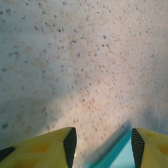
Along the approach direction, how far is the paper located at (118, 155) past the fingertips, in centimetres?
2.5 centimetres
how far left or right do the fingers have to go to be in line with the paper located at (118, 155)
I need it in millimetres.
right by 15 millimetres
